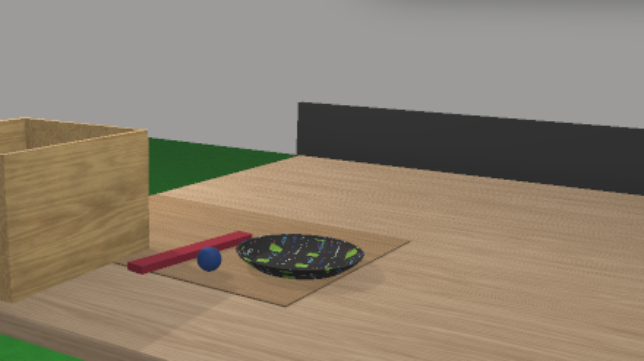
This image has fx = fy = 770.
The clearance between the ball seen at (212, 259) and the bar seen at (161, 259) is 0.04 m.
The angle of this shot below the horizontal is 11°.
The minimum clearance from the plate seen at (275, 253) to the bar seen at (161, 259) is 0.04 m.
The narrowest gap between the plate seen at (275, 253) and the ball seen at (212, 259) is 0.02 m.
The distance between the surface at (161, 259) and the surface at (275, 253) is 0.16 m.
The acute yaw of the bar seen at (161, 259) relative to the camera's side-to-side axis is 56°.
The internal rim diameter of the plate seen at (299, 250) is 0.16 m.
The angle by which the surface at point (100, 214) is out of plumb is 0°.
